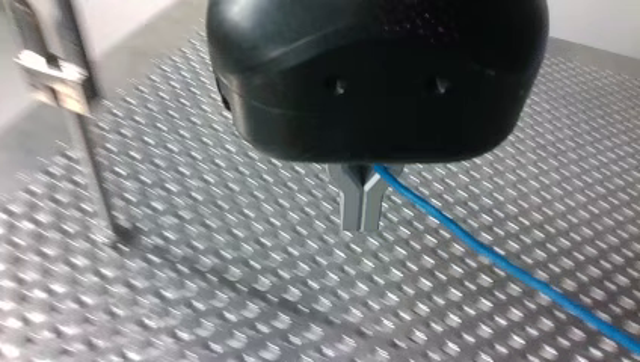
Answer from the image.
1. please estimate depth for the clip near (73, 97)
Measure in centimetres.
I'd say 21.8 centimetres.
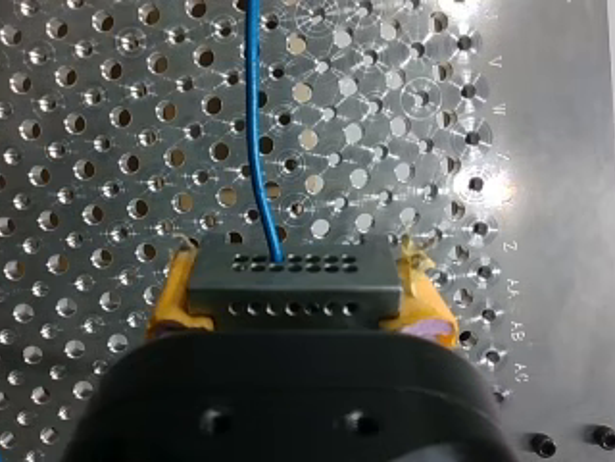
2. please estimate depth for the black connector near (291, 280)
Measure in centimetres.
I'd say 11.5 centimetres.
